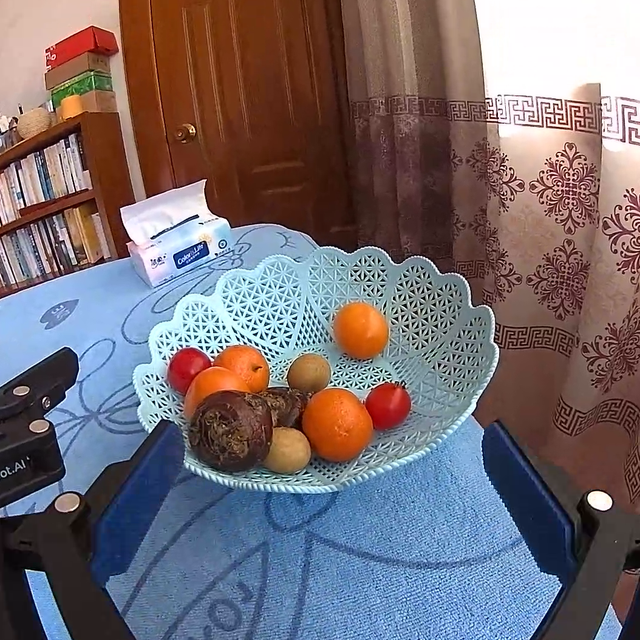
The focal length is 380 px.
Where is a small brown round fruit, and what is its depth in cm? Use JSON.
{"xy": [308, 374], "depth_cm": 23.2}
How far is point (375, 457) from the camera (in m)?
0.189
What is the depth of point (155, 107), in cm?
108.9
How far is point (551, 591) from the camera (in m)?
0.110
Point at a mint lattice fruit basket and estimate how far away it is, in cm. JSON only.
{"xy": [281, 306], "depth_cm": 30.6}
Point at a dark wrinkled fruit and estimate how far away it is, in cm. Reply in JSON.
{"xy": [231, 429], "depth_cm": 16.0}
